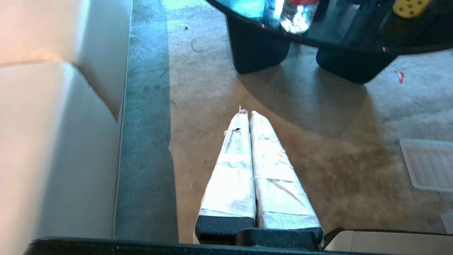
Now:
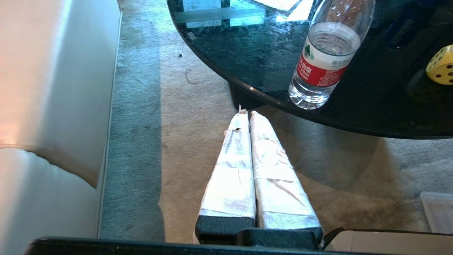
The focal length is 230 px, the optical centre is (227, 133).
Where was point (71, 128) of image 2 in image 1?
[100, 61]
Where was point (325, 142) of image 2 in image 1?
[317, 99]
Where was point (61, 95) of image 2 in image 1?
[93, 32]
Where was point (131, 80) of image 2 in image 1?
[142, 48]
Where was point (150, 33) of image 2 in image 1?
[158, 9]
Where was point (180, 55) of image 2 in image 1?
[186, 28]
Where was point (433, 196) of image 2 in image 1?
[410, 143]
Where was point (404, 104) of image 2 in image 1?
[372, 31]
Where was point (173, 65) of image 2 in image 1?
[179, 36]
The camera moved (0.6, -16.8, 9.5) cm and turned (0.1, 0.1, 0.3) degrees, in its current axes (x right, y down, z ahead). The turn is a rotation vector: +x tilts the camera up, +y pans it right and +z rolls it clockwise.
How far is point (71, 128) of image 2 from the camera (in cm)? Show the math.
Same point in image 1: (100, 61)
Lens distortion: small
Corrected for the turn = (100, 61) rotated by (-0.1, -0.1, -0.3) degrees = (99, 62)
Shift in y = 62 − 128 = -66 px
Pixels from centre = 62 − 133 = -71 px
Depth = (focal length × move down − pixels from centre × move ahead) / shift = (230 × (-16.8) − (-71) × 9.5) / (-66) = (-3864 − (-674.5)) / (-66) = -3189.5 / (-66) = 48.3 cm
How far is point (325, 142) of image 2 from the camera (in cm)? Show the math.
Same point in image 1: (317, 99)
Lens distortion: small
Corrected for the turn = (317, 99) rotated by (-0.1, -0.1, -0.3) degrees = (316, 99)
Shift in y = 99 − 142 = -43 px
Pixels from centre = 99 − 133 = -34 px
Depth = (focal length × move down − pixels from centre × move ahead) / shift = (230 × (-16.8) − (-34) × 9.5) / (-43) = (-3864 − (-323)) / (-43) = -3541 / (-43) = 82.3 cm
